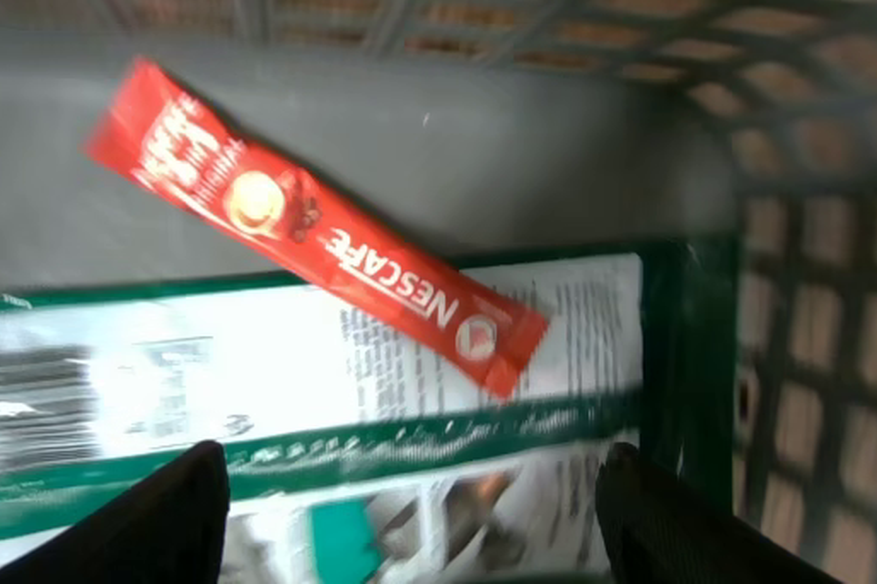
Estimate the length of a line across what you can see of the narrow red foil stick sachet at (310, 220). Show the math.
Real span: about 16.0 cm
Opposite edges: (112, 104), (533, 352)
Span in the image = sqrt((533 - 112)^2 + (352 - 104)^2) = 489 px
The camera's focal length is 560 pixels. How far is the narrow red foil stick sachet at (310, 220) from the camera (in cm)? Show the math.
Depth = focal length * real span / span in the image = 560 * 16.0 / 489 = 18.3 cm
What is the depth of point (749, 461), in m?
0.207
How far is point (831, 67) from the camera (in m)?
0.153
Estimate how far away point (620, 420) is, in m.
0.215
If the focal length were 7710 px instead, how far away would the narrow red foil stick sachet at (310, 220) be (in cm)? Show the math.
Depth = focal length * real span / span in the image = 7710 * 16.0 / 489 = 252.3 cm
